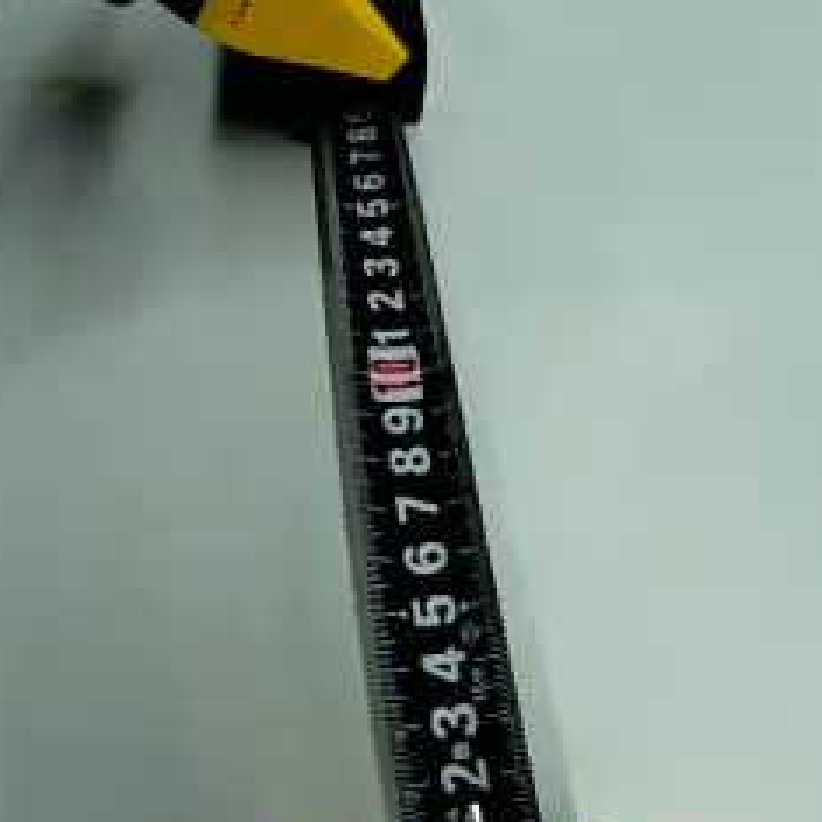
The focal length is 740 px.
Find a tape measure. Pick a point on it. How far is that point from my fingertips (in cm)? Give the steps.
Where the fingertips would meet: pixel (509, 810), depth ≈ 12.5 cm
Tape measure: pixel (445, 683), depth ≈ 11.5 cm
Ahead = object depth − fingertip depth = 11.5 − 12.5 = -1.0 cm
Right of the fingertips ≈ -1.1 cm
Down from the fingertips ≈ -2.8 cm
Straight-line distance = √(ahead² + right² + down²) = √((-1.0)² + (-1.1)² + (-2.8)²) = 3.2 cm
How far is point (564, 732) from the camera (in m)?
0.132
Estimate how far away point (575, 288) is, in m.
0.170
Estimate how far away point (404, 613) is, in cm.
12.1
